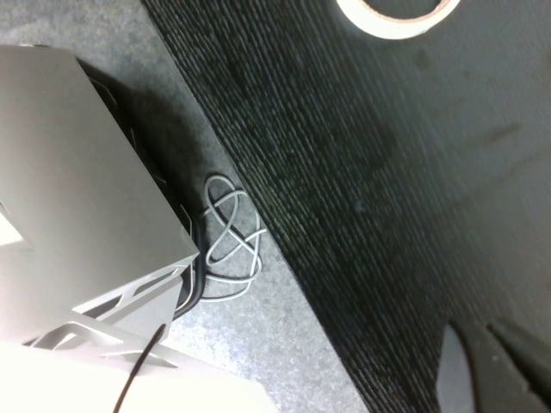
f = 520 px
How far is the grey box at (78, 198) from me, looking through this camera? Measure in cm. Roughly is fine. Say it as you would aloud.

Seventy-nine centimetres

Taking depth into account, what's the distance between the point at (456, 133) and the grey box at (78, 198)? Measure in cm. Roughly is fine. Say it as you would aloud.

Fifty-eight centimetres

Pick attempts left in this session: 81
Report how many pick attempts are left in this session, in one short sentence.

There are 81 pick attempts left in this session.

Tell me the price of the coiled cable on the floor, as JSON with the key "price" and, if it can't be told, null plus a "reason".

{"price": null, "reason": "The photo doesn't show what it cost."}

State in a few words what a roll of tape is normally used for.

Sticking or sealing things together.

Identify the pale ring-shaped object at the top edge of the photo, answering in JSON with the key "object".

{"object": "roll of tape"}

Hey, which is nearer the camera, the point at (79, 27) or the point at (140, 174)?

The point at (140, 174)

